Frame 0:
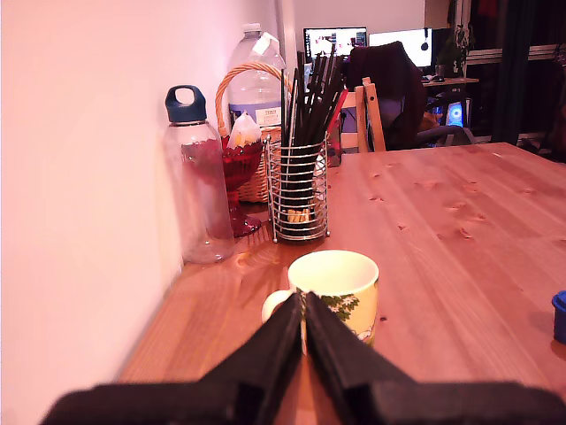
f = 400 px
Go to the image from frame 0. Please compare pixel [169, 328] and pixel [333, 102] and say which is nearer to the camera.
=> Pixel [169, 328].
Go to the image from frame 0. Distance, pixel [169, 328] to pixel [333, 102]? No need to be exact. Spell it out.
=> Three hundred fifty-four millimetres.
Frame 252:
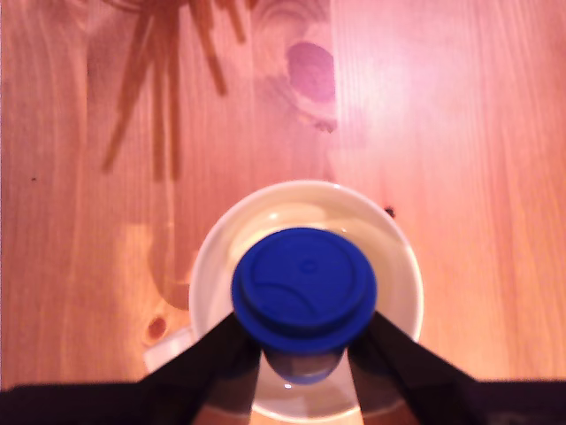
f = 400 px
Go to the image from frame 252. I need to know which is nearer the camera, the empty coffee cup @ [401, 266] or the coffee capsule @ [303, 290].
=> The coffee capsule.
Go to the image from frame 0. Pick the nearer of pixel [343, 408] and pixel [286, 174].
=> Pixel [343, 408].
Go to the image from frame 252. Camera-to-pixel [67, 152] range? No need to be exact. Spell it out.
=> Two hundred twenty-three millimetres.
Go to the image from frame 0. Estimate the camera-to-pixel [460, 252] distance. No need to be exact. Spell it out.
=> Five hundred fifty-nine millimetres.
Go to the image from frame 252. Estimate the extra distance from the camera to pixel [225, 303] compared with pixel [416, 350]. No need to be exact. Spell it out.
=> Sixty-seven millimetres.
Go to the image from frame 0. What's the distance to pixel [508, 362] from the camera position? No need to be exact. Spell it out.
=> Three hundred fifty-seven millimetres.
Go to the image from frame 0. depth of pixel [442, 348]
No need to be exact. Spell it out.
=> Three hundred eighty millimetres.
